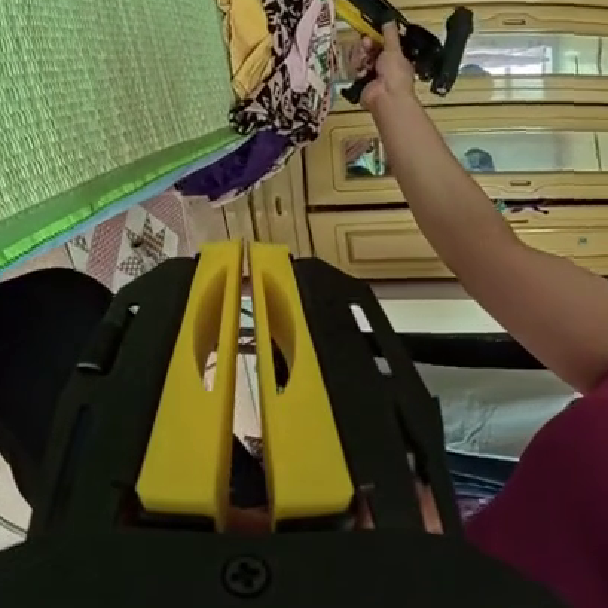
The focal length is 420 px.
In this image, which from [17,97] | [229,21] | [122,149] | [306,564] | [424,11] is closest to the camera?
[306,564]

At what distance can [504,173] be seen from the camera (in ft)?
8.293

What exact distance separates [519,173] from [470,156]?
0.361 meters

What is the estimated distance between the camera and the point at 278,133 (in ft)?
3.400

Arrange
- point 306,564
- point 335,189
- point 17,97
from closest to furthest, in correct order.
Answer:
point 306,564 → point 17,97 → point 335,189

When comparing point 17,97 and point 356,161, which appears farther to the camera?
point 356,161

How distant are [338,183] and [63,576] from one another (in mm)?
2957

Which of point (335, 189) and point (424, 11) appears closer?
point (424, 11)

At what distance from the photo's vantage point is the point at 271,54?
90.3 centimetres

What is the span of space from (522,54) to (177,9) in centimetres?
237.7

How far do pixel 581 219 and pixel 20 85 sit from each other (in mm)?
3291

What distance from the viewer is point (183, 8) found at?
666 mm

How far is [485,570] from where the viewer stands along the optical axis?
53mm

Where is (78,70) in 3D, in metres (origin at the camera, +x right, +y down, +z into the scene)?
(-0.283, -0.296, 0.426)

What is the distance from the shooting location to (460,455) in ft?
4.498

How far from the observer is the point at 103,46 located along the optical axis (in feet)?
1.524

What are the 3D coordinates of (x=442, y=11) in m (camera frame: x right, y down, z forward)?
(0.870, -1.672, 2.013)

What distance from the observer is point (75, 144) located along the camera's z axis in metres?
0.435

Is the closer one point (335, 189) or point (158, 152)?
point (158, 152)

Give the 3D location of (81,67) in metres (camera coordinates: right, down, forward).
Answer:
(-0.283, -0.304, 0.431)

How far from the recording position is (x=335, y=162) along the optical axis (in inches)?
109.98

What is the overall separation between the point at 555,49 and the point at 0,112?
2908 mm

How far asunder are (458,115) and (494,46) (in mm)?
493
